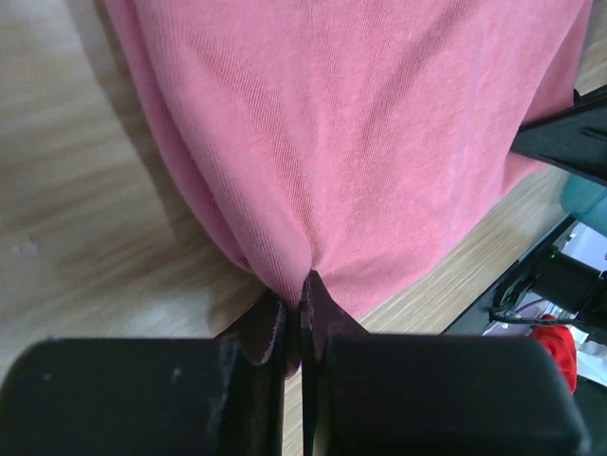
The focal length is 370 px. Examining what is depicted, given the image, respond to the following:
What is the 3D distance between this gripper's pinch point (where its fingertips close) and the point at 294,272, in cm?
2.4

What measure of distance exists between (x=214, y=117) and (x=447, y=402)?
8.3 centimetres

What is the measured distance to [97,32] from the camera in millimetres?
74

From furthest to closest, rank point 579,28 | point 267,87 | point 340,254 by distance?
point 579,28 → point 340,254 → point 267,87

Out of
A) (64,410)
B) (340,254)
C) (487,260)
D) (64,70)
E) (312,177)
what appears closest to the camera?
(64,410)

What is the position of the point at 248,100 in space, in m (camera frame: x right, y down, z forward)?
(-0.015, -0.035, 0.101)

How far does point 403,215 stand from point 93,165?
13.1 centimetres

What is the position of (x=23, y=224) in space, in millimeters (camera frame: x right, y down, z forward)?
(-62, -1, 81)

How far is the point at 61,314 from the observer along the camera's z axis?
97 mm

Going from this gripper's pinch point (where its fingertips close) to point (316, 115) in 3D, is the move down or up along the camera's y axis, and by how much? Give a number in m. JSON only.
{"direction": "up", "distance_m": 0.054}

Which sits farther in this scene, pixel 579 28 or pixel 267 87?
pixel 579 28

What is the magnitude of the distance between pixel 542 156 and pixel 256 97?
19.8 cm

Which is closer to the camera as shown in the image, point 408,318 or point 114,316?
point 114,316

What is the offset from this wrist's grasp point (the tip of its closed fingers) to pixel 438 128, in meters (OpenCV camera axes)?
(0.062, -0.063, 0.013)

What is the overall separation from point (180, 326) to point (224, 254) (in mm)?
32

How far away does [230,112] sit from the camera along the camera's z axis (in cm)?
9.7

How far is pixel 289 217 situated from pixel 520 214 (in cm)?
30.4

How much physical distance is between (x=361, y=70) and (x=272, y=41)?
0.121ft

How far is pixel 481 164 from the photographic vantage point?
0.21 m

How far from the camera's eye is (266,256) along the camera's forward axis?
117mm

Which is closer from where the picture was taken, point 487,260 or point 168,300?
point 168,300

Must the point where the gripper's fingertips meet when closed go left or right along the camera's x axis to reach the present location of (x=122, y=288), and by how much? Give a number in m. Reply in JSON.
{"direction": "left", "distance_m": 0.049}

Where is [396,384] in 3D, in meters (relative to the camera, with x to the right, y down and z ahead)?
(0.008, 0.013, 0.031)

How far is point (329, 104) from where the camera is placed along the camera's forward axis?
0.391 ft

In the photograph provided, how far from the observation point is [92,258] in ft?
0.31

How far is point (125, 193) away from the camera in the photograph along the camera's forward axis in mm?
93

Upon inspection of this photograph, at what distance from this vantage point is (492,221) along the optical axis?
303mm
